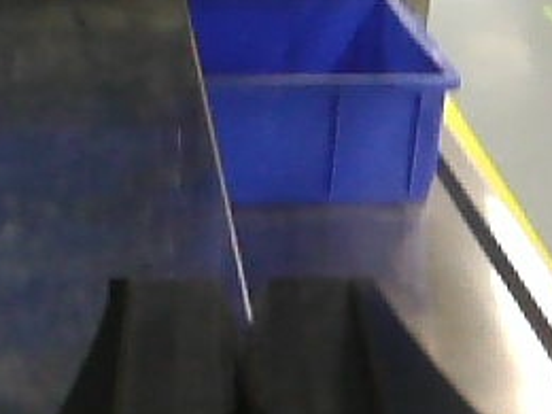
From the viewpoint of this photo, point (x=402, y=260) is 1.133 m away.
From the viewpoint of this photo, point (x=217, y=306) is 0.109 m away.
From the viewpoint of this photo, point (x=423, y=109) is 1.188 m away.
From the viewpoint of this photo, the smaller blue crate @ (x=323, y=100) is 1.169 m away.
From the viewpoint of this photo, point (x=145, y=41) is 0.611 m away.
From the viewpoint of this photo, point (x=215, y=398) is 0.095 m away.
